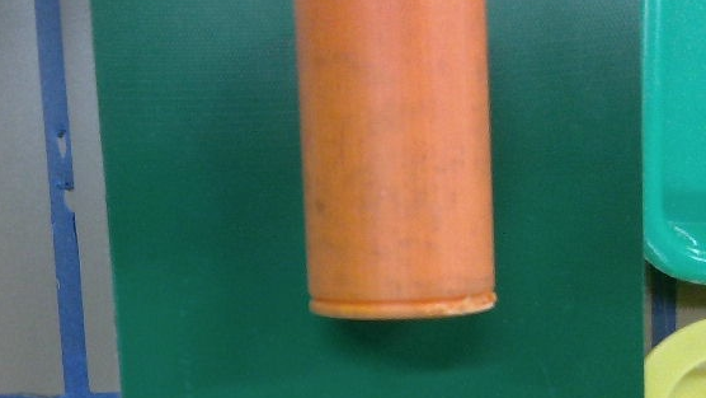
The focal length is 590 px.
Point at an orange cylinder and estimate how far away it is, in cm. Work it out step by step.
Pixel: (391, 38)
Edge pixels: (302, 145), (488, 138)
Apparent size = sqrt((488 - 302)^2 + (145 - 138)^2) = 186 px
Physical size ≈ 4.5 cm
Depth = focal length * physical size / apparent size = 590 * 4.5 / 186 = 14.3 cm
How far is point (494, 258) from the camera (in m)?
0.17
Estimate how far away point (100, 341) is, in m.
0.24
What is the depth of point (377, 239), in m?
0.14
